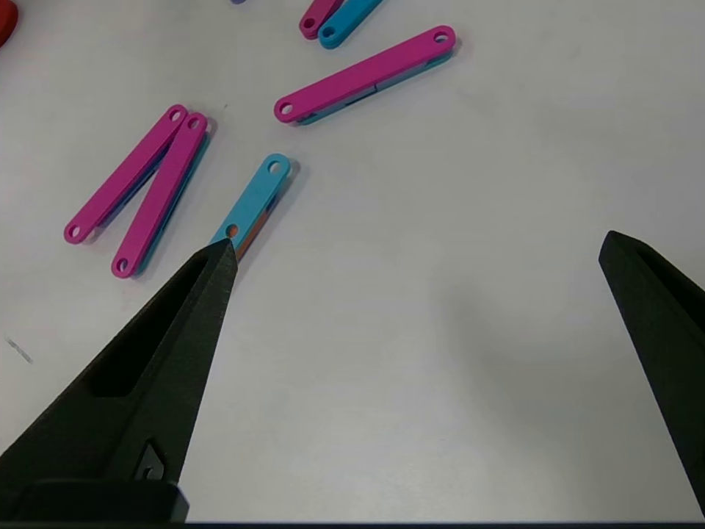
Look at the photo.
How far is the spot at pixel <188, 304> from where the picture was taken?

Maybe 3.9 inches.

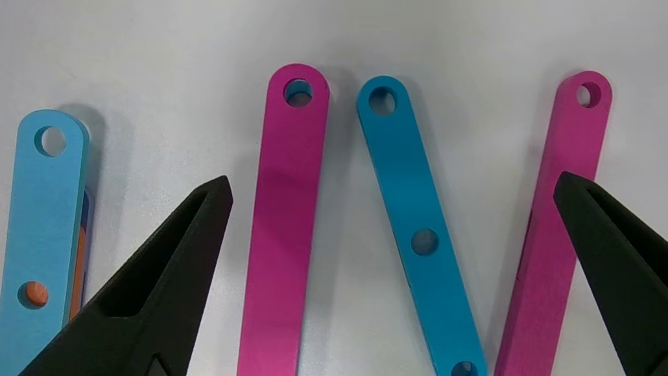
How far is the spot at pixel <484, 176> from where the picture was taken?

Maybe 5.9 inches.

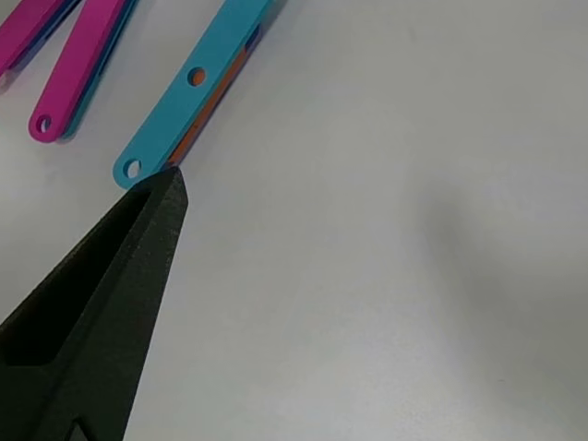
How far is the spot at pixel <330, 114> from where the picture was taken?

Maybe 10.1 inches.

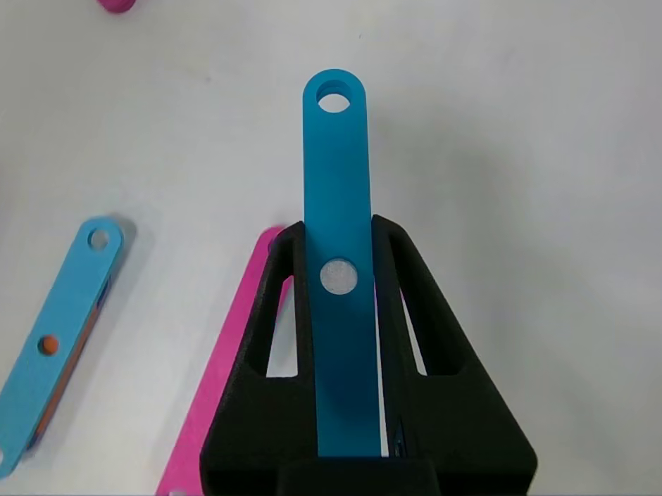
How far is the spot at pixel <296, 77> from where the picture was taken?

Maybe 8.4 inches.

